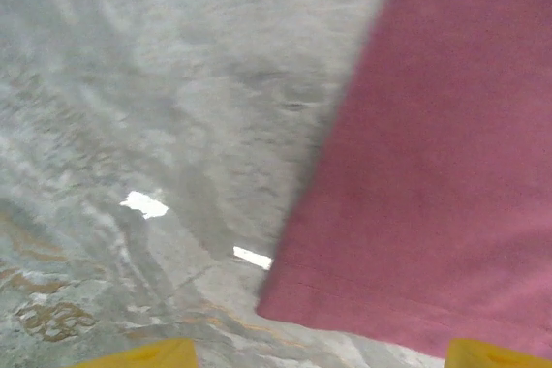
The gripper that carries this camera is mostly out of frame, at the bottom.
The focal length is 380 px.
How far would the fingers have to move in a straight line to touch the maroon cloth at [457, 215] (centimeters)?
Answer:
The maroon cloth lies roughly 7.4 cm from the fingertips.
